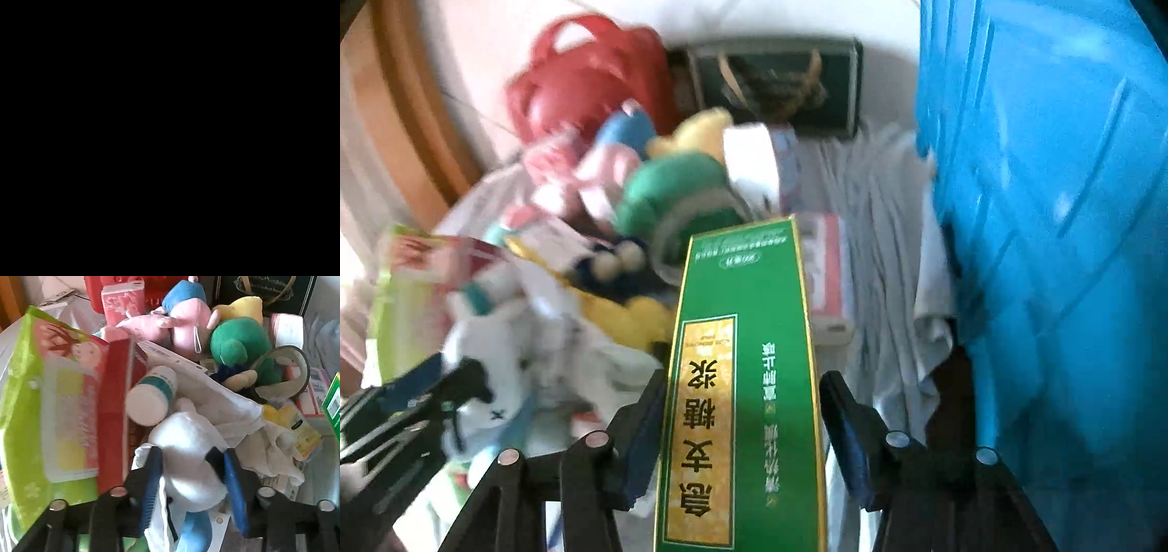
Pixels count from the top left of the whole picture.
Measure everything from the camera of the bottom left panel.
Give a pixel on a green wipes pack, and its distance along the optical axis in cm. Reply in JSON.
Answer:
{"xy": [46, 415], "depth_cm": 11.9}

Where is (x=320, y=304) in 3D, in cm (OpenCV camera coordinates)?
(52.3, -38.1, 51.2)

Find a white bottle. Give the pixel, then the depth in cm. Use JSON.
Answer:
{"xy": [153, 397], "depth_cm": 13.8}

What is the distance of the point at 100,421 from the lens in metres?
0.16

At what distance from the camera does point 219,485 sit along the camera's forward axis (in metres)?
0.12

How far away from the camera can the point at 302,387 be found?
0.25 metres

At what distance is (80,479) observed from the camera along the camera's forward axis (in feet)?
0.46

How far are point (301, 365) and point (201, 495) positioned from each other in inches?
10.06

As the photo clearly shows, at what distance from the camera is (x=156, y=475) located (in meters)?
0.10

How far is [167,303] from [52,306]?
481 mm

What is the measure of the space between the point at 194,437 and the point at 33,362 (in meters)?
0.11

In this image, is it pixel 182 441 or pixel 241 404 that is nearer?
pixel 182 441

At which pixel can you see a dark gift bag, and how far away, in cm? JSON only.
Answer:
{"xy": [262, 280], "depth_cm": 40.4}

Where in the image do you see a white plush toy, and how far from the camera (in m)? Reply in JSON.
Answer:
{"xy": [188, 445], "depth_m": 0.119}

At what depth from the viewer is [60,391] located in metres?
0.13

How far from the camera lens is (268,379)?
287mm

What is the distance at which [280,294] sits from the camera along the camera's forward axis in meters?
0.41

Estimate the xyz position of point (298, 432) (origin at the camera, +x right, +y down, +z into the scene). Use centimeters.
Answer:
(15.6, 2.5, 21.8)

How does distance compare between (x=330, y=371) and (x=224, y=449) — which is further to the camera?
(x=330, y=371)

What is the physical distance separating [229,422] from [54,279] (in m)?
0.81

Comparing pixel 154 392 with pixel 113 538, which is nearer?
pixel 113 538
